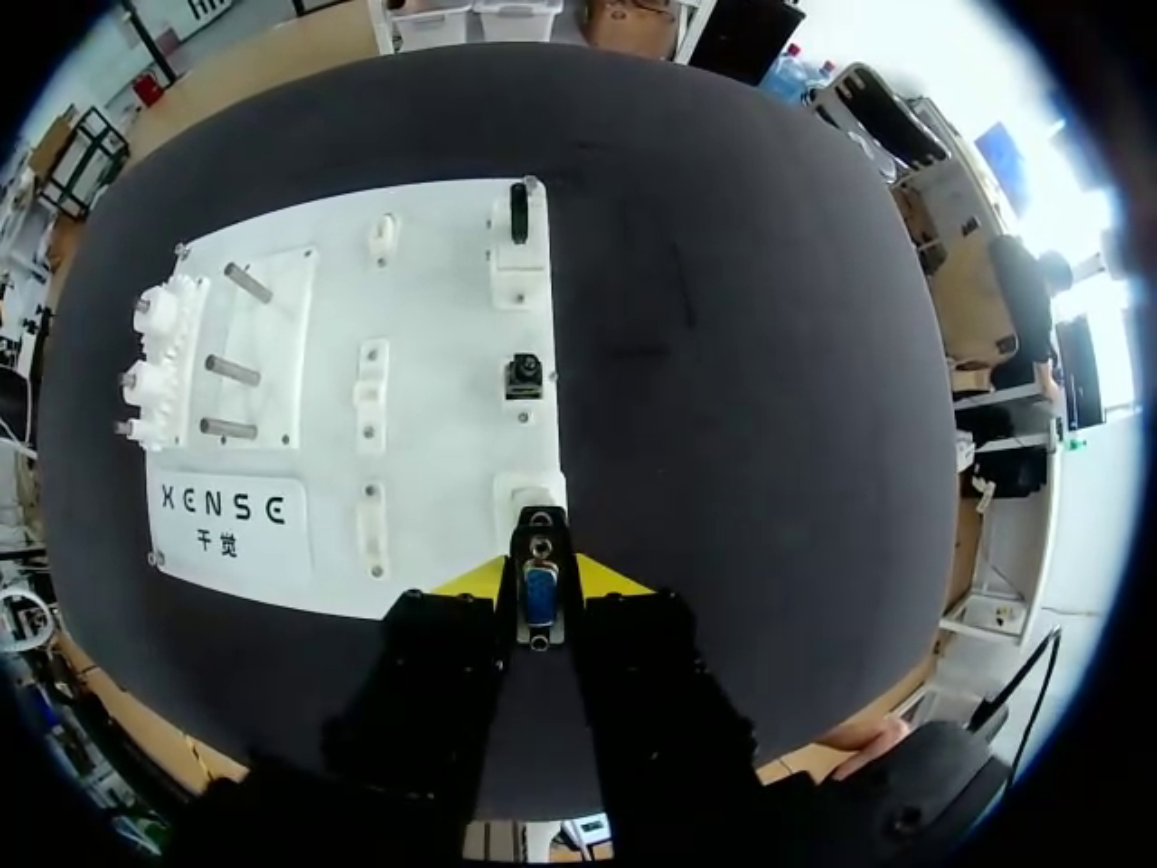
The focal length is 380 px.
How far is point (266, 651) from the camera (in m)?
0.157
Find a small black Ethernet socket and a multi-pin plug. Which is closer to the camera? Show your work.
Small black Ethernet socket: pixel (525, 377), depth ≈ 16.5 cm
Multi-pin plug: pixel (539, 594), depth ≈ 9.6 cm
Depths: 9.6 < 16.5
Closer to the camera: multi-pin plug
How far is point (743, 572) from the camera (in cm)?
20.3
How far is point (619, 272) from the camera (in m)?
0.211
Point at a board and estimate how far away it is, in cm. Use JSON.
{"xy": [434, 380], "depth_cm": 18.4}
